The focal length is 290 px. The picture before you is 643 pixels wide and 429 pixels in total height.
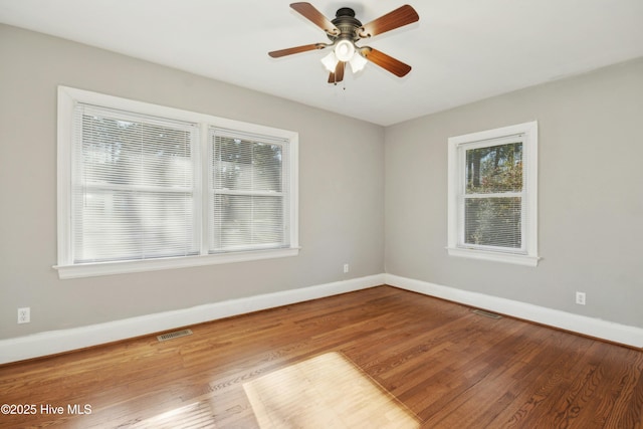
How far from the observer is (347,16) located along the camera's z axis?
201cm

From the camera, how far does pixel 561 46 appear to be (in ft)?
8.23

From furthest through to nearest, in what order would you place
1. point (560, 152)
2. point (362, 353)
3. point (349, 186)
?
point (349, 186) → point (560, 152) → point (362, 353)

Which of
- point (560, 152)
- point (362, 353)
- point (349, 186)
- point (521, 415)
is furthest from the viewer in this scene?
point (349, 186)

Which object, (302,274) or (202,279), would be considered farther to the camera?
(302,274)

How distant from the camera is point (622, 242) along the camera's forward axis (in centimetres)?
272

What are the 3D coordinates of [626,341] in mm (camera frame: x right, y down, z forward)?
(2784, 1156, 2648)

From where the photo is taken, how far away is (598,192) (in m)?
2.84

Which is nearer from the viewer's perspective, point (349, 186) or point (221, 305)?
point (221, 305)

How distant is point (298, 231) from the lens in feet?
12.6

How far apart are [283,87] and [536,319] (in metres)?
3.86

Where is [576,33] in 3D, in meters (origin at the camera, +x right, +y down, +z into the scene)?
(2.04, -1.45, 2.33)

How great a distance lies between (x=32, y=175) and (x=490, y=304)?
15.7 ft

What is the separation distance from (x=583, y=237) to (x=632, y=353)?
3.46 ft

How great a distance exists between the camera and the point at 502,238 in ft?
11.6

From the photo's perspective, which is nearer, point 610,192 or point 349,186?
point 610,192

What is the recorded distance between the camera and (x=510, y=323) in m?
3.21

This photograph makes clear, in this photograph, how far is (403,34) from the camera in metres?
2.38

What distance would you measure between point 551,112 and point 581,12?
1.25 m

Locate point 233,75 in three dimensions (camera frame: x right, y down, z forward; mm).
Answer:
(-944, -1489, 3115)

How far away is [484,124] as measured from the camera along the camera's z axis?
365cm

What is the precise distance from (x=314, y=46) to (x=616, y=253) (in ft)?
10.9

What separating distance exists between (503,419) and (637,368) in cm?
150
